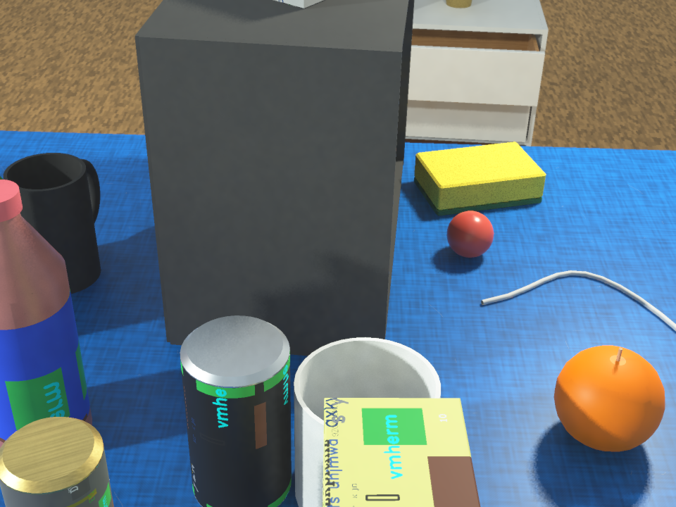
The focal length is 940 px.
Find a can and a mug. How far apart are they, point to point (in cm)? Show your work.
Can: at (238, 412), depth ≈ 55.2 cm
Mug: at (62, 209), depth ≈ 76.5 cm
Difference across the image ≈ 21.0 cm
Depth difference = 76.5 - 55.2 = 21.3 cm
Straight-line distance = √(difference across the image² + depth difference²) = √(21.0² + 21.3²) = 29.9 cm
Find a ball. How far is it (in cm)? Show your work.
Location: (470, 234)
Opposite edges: (446, 234), (493, 234)
Size in the image = 493 - 446 = 47 px
Real size ≈ 4.2 cm
Distance from the camera = focal length · real size / size in the image = 940 · 4.2 / 47 = 84.0 cm
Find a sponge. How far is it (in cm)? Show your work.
Location: (478, 178)
Opposite edges: (416, 185), (543, 171)
Size in the image = √((543 - 416)² + (185 - 171)²) = 128 px
Real size ≈ 12.9 cm
Distance from the camera = focal length · real size / size in the image = 940 · 12.9 / 128 = 94.7 cm
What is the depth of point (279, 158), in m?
0.651
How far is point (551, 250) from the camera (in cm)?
88.1
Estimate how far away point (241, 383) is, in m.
0.541
